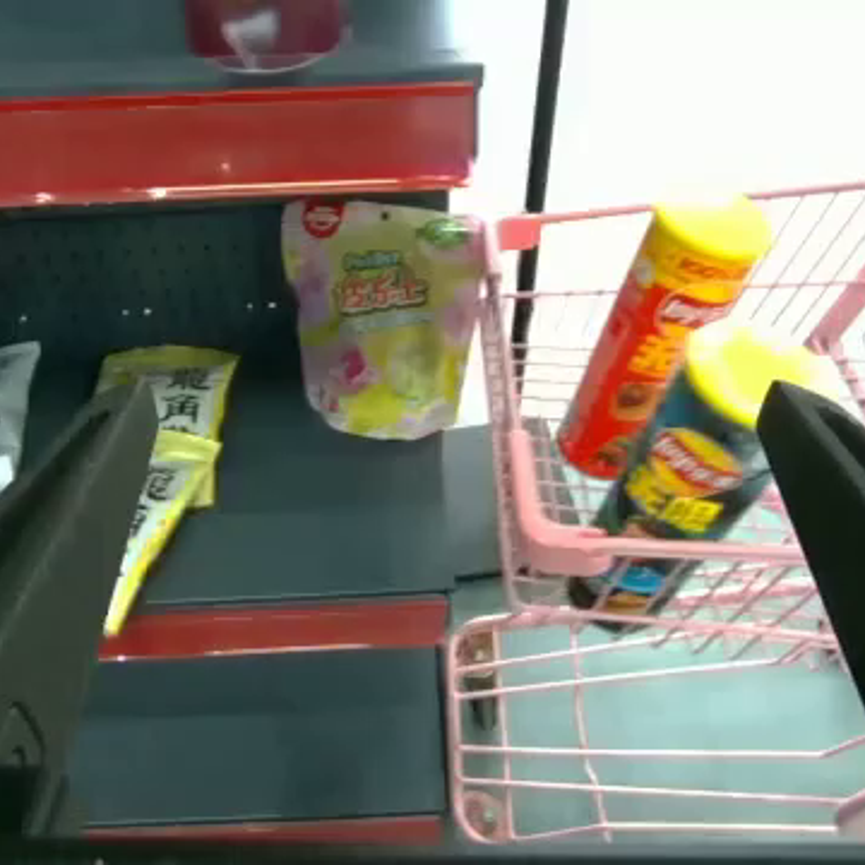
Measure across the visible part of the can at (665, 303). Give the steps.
True size ~ 21.4 cm
Edges: (571, 462), (727, 200)
Apparent size = sqrt((727 - 571)**2 + (462 - 200)**2) = 305 px
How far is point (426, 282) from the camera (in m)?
0.68
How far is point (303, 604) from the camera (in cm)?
64.4
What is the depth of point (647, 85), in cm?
235.5
